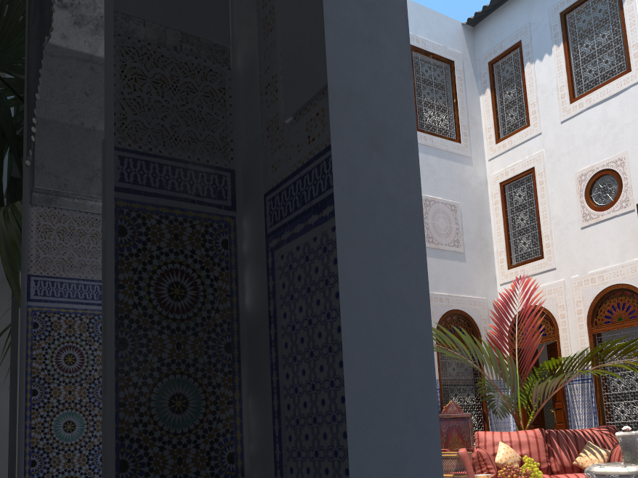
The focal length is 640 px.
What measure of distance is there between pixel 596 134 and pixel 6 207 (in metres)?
5.10

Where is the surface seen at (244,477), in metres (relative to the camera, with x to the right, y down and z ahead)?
(-0.16, 0.49, 1.27)

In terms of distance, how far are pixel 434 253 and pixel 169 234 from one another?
5.33m

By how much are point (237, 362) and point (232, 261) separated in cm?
22

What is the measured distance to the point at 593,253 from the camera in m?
5.90

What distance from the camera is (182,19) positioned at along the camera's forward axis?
1517mm

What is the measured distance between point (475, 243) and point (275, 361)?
5884mm

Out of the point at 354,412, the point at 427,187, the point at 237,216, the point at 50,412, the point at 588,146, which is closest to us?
the point at 354,412

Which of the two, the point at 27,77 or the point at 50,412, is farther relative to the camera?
the point at 27,77

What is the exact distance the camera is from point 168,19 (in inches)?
59.0

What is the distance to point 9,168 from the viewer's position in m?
3.97

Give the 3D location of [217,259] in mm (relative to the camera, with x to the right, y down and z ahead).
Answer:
(-218, 46, 1387)

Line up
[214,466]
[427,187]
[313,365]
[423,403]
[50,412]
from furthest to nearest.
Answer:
[427,187], [50,412], [214,466], [313,365], [423,403]

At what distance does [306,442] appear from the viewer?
108 centimetres

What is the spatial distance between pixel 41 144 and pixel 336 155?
180 cm

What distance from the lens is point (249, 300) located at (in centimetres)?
137

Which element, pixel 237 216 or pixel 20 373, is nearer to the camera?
pixel 237 216

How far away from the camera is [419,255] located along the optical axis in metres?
0.87

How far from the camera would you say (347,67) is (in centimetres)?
90

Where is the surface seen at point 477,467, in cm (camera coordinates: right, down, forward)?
(115, 165, 441)

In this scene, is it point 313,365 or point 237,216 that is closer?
point 313,365

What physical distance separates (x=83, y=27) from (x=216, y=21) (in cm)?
105

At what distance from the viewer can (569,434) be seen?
4731 millimetres
